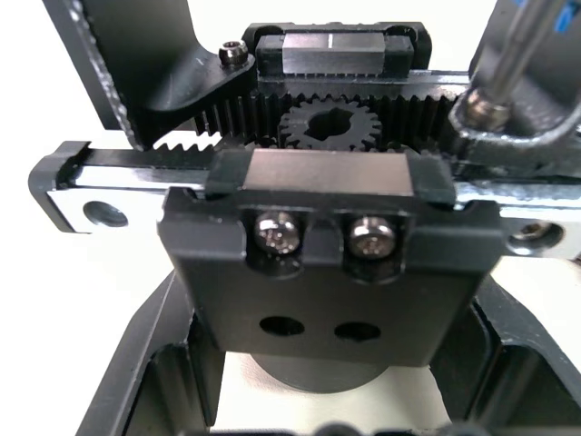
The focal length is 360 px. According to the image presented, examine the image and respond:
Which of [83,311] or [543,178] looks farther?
[83,311]

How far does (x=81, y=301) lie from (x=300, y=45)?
9.5 centimetres

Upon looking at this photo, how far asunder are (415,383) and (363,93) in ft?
0.229

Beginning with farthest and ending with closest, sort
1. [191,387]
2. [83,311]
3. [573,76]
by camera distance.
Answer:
[83,311]
[191,387]
[573,76]

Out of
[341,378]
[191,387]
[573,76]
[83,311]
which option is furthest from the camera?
[83,311]

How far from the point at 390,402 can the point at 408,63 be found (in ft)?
0.246

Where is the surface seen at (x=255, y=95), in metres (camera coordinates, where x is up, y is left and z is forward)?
(0.021, 0.006, 0.063)

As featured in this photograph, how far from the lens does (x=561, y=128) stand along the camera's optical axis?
0.042 m

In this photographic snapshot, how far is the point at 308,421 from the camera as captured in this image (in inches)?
3.29

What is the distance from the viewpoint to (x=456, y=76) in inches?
2.54

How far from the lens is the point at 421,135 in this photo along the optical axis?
6.5 cm

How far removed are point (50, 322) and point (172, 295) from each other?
61 mm

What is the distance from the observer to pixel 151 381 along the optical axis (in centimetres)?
5.4

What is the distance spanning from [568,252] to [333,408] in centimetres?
6.1

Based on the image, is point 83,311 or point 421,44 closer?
point 421,44

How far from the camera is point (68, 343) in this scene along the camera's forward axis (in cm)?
9.7

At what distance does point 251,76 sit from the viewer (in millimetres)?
63

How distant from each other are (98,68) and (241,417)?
7.9 cm

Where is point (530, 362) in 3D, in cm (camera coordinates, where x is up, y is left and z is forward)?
(-2.3, -3.8, 5.5)

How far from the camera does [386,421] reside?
8.2 cm

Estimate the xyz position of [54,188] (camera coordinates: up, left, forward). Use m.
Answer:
(0.004, 0.034, 0.051)

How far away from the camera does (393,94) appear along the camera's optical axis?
61 millimetres

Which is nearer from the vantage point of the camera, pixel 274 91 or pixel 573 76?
pixel 573 76
